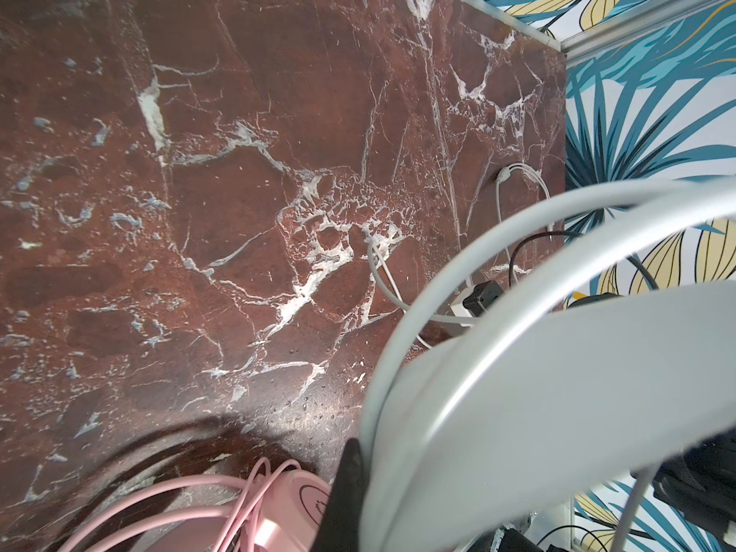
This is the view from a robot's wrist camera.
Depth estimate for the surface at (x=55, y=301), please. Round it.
About 19 centimeters
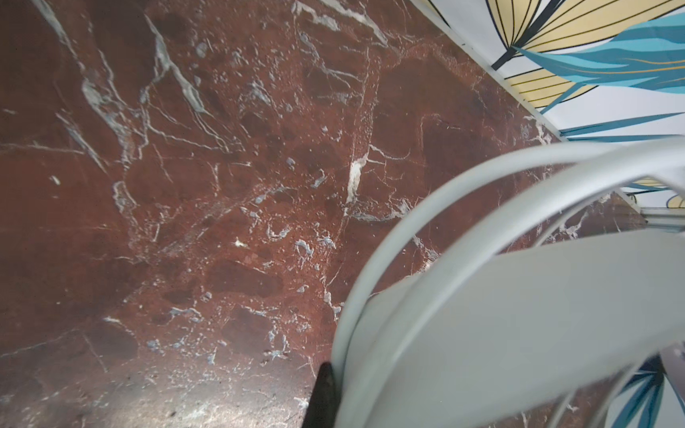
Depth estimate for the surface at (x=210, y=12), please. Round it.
About 18 centimeters
